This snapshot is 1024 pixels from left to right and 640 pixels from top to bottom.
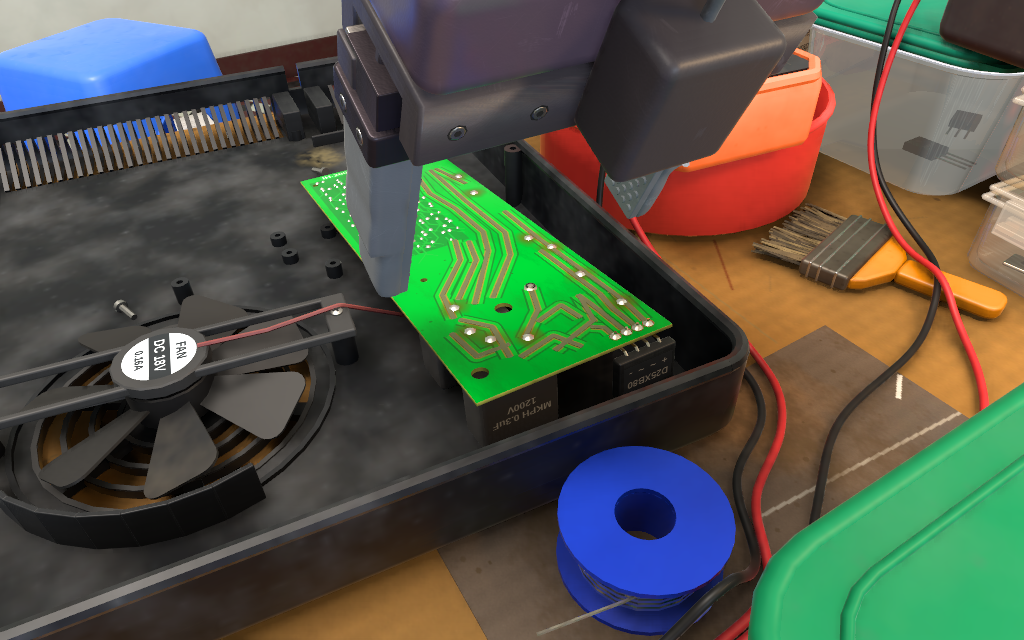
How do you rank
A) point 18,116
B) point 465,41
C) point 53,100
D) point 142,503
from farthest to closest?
point 53,100 > point 18,116 > point 142,503 > point 465,41

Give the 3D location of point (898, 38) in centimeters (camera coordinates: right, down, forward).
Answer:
(19.8, -14.4, 35.9)

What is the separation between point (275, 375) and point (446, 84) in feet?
0.566

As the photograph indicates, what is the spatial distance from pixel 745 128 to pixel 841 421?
13.5 centimetres

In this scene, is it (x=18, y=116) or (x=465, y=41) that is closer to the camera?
(x=465, y=41)

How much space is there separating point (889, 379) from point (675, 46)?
0.711 ft

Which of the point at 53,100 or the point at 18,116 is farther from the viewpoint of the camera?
the point at 53,100

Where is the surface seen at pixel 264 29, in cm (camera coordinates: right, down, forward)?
(-76.4, -89.6, 216.1)

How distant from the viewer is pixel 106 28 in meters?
1.173

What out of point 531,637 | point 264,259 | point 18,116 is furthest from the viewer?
point 18,116

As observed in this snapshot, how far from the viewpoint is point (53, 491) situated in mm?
250

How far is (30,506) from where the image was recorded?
22.4cm

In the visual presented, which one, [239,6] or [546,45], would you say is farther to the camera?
[239,6]

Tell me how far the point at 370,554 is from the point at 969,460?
6.34 inches

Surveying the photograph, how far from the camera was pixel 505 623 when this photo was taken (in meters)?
0.214

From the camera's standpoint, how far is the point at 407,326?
319 mm

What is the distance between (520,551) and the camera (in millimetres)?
233

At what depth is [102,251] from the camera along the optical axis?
37.3cm

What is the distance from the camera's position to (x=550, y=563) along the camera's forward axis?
0.752 ft

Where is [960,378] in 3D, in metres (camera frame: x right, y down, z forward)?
(0.187, 0.024, 0.292)

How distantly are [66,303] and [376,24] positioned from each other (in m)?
0.271

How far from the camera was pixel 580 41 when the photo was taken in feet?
0.472

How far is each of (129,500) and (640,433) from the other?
0.185 metres
